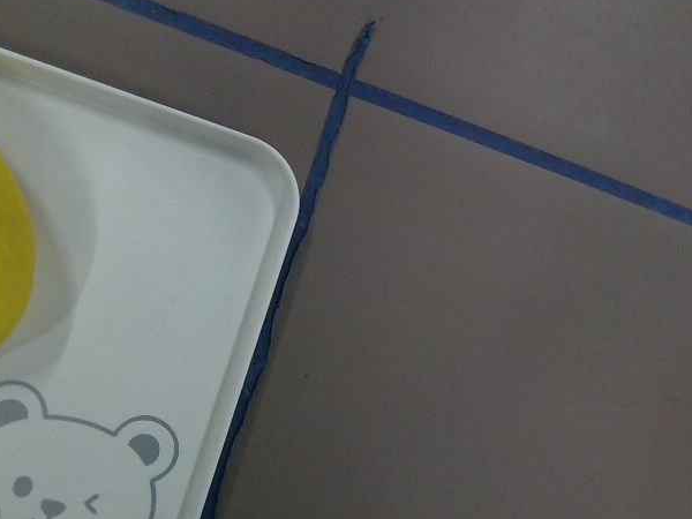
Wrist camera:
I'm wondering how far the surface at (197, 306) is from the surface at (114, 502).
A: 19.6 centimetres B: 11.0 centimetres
B
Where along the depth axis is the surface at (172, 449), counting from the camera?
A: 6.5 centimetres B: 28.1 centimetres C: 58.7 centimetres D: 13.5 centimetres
B
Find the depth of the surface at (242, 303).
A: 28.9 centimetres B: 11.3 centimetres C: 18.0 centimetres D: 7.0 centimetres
A
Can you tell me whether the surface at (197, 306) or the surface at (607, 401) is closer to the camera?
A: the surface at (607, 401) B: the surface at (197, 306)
B
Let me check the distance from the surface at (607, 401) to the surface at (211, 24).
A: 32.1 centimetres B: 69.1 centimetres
A
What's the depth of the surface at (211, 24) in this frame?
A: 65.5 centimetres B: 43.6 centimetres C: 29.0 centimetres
C
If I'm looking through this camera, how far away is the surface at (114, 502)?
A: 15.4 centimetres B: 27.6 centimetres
B
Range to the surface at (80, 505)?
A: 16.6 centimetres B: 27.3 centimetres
B
